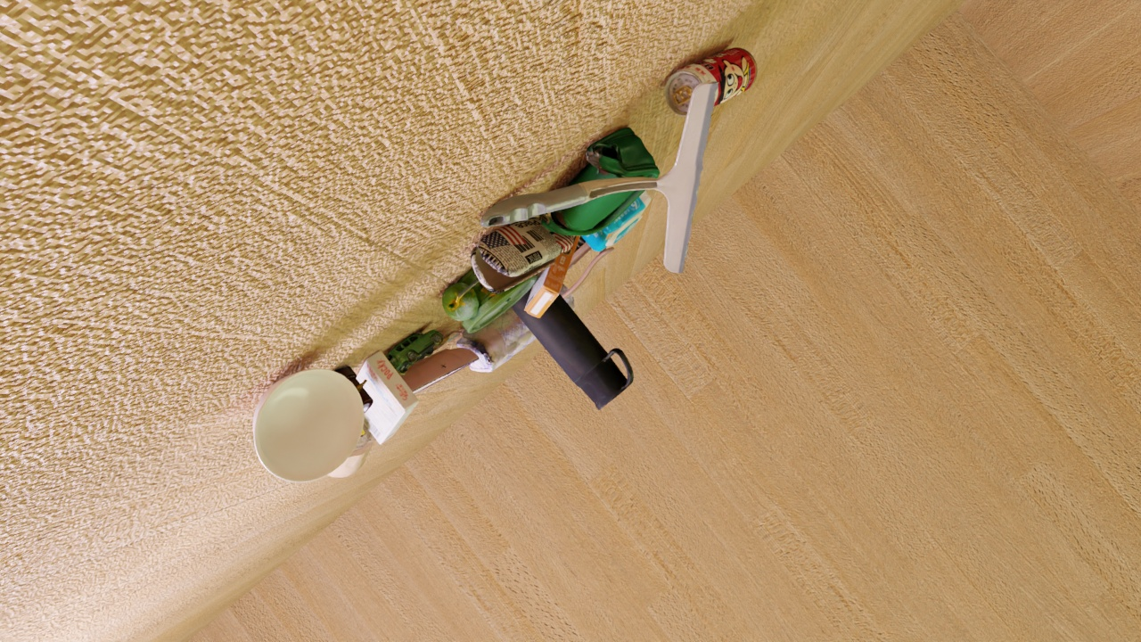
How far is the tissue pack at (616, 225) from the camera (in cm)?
123.0
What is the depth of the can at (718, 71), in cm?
92.6
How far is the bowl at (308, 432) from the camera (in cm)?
84.5
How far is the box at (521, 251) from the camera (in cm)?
95.8
